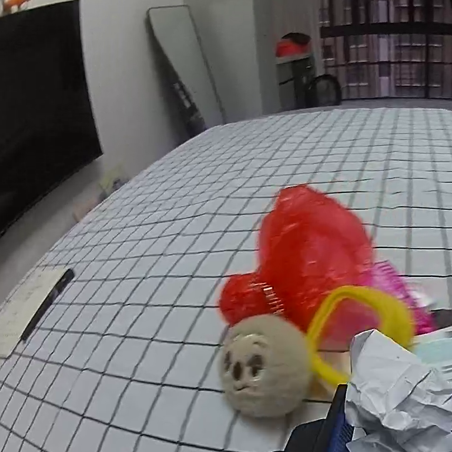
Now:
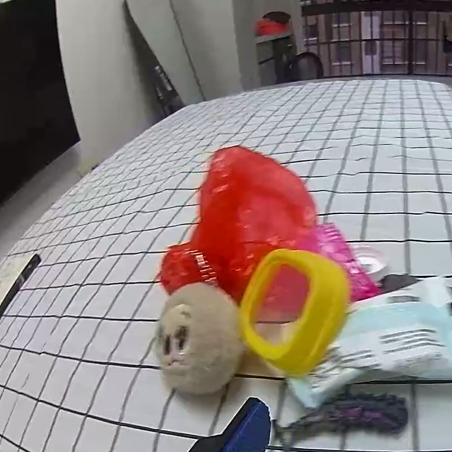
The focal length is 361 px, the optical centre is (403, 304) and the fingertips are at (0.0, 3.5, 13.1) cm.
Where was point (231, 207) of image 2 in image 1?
[296, 243]
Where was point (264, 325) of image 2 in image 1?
[326, 353]
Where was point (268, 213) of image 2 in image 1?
[330, 250]
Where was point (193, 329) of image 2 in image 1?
[270, 358]
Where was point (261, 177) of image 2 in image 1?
[324, 217]
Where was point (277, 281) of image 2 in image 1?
[341, 314]
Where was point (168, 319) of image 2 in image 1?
[237, 347]
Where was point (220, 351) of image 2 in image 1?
[296, 379]
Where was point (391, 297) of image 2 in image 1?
[448, 332]
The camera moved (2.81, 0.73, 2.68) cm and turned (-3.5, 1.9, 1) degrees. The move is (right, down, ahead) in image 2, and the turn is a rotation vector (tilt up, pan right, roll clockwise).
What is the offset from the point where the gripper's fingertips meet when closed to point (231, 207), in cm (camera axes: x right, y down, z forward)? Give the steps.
Same point in image 1: (296, 243)
Lens distortion: too large to triangulate
Depth: about 19.6 cm
Right of the camera: about -10.4 cm
Down from the camera: about -5.9 cm
From the fingertips = (right, down, depth) - fingertips = (-10.4, -5.9, 19.6) - (0.0, 3.5, 13.1) = (-10.4, -9.4, 6.5) cm
Between the fingers? no
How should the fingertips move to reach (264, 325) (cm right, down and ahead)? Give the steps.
Same point in image 1: (326, 353)
Lens distortion: too large to triangulate
Depth: about 21.1 cm
Right of the camera: about -8.5 cm
Down from the camera: about 1.3 cm
From the fingertips = (right, down, depth) - fingertips = (-8.5, 1.3, 21.1) - (0.0, 3.5, 13.1) = (-8.5, -2.2, 8.0) cm
Between the fingers? no
